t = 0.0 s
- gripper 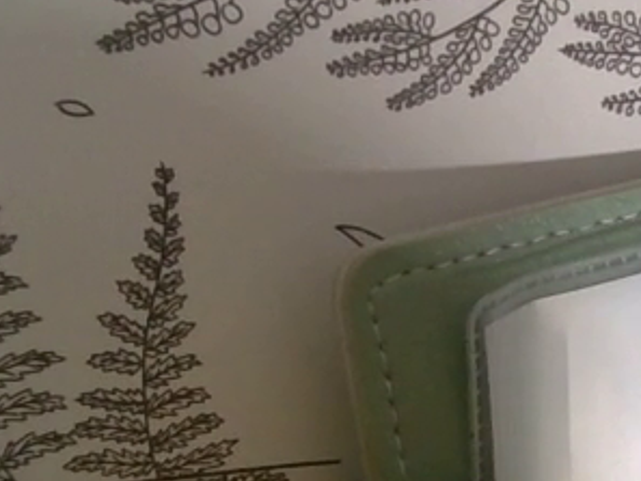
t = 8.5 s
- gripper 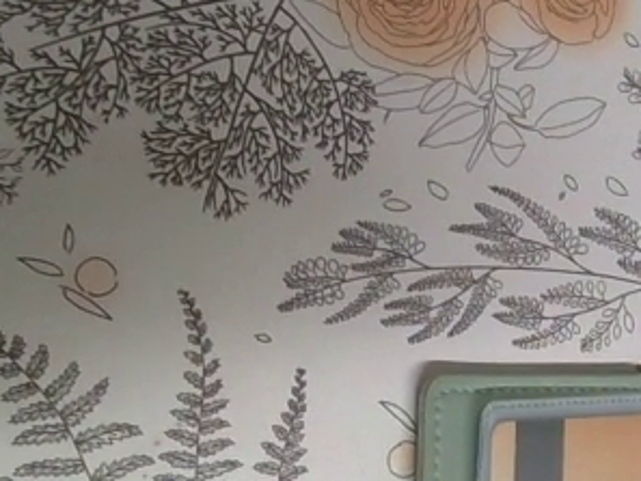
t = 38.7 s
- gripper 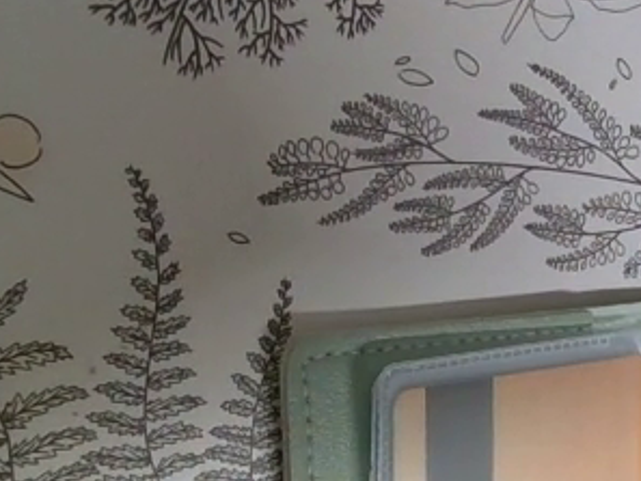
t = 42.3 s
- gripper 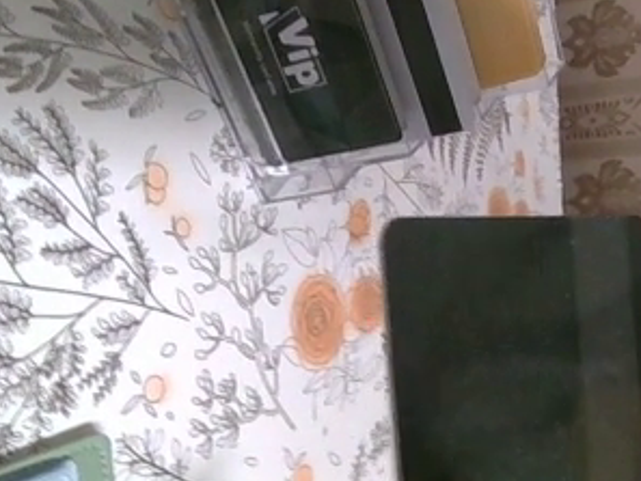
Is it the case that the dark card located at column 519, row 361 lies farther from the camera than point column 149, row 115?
no
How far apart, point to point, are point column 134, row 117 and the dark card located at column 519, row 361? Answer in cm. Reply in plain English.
roughly 20.6 centimetres
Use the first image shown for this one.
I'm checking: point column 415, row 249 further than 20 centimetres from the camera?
no
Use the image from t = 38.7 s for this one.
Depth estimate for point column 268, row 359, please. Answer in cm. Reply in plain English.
13.3 centimetres from the camera.
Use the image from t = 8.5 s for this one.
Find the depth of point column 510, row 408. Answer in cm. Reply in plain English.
18.0 centimetres, roughly.
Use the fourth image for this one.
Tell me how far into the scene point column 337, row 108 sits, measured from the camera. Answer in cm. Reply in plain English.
It's about 31.1 centimetres away.
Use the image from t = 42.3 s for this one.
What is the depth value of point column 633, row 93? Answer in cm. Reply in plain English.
68.8 centimetres from the camera.
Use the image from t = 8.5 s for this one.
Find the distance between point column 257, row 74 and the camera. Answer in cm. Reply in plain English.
Close to 17.2 centimetres.
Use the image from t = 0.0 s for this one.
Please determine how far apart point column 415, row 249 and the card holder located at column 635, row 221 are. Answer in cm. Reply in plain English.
I get 2.7 centimetres.
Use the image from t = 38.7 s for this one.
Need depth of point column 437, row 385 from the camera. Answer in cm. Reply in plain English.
Looks like 13.4 centimetres.
